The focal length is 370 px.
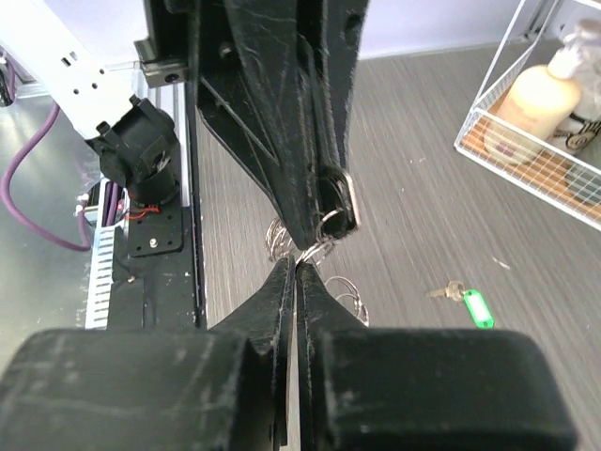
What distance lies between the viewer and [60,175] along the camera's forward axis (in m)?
0.54

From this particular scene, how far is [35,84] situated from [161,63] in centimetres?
66.7

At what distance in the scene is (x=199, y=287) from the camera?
451 millimetres

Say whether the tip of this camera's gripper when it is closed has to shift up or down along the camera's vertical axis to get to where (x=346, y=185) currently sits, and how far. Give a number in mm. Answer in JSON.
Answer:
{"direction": "up", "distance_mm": 32}

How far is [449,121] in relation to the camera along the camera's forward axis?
58.9cm

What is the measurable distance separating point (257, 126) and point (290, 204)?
3.2 centimetres

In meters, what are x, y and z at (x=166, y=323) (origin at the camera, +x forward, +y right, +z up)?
(0.424, -0.157, -0.114)

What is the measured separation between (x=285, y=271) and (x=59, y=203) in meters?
0.52

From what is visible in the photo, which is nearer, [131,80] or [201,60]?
[201,60]

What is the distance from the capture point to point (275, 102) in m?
0.12

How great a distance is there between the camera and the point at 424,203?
0.51 m

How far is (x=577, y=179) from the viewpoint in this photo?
1.551ft

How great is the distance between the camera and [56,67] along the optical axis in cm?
34.1

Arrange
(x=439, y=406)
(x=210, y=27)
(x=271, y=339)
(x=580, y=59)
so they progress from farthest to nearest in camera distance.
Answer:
(x=580, y=59) → (x=210, y=27) → (x=271, y=339) → (x=439, y=406)

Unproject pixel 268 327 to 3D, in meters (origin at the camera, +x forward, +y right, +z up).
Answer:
(0.080, -0.007, -0.022)

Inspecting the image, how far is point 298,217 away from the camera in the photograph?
0.14m

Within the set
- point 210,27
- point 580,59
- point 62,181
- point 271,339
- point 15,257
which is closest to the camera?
point 271,339

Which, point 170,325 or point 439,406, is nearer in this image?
point 439,406

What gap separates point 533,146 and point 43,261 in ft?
2.14

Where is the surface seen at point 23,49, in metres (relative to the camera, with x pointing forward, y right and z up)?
(0.327, -0.250, 0.157)

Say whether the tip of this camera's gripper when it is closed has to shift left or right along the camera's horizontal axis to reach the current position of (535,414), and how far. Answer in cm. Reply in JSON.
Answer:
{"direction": "right", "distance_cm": 2.2}

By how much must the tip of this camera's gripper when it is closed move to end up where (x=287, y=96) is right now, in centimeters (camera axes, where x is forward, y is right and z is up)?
(-3.3, -0.2, 5.9)

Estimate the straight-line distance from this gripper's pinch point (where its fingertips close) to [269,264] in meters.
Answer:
0.32

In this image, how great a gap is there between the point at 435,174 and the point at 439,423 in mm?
545

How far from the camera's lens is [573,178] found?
47.6 centimetres

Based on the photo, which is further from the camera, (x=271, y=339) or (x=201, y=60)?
(x=201, y=60)

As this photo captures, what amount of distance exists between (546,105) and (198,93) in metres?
0.45
